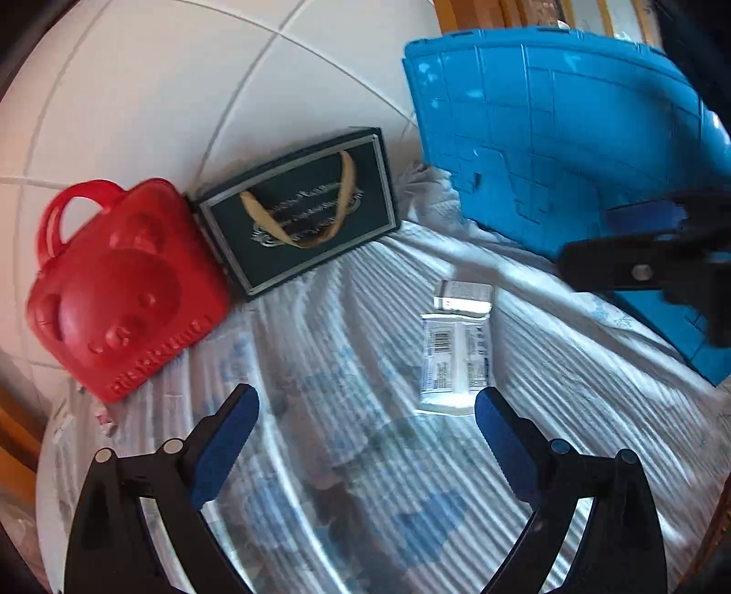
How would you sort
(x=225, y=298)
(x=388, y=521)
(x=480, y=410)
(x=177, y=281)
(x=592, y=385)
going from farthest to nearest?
(x=225, y=298)
(x=177, y=281)
(x=592, y=385)
(x=388, y=521)
(x=480, y=410)

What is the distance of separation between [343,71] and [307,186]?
0.389 metres

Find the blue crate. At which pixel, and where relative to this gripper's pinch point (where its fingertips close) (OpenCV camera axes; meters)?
(571, 137), offset (0.192, -0.193, 0.038)

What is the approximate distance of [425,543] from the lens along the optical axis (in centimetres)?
15.3

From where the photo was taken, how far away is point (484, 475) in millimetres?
181

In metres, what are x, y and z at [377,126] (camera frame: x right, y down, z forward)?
(0.035, -0.450, 0.588)

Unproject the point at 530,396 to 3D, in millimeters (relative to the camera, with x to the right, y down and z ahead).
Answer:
(152, 80, 216)

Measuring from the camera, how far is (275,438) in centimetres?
24.3

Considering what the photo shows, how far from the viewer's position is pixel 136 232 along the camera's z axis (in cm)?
22.8

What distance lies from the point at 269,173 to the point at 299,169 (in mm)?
40

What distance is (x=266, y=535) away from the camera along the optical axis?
0.173 metres

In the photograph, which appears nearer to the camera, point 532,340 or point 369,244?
point 532,340

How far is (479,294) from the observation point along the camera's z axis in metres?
0.281

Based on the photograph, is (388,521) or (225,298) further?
(225,298)

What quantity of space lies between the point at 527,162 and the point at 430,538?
361mm

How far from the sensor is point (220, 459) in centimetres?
7.5

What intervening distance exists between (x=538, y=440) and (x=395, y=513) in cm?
16.0

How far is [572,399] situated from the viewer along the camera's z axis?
19.9 cm
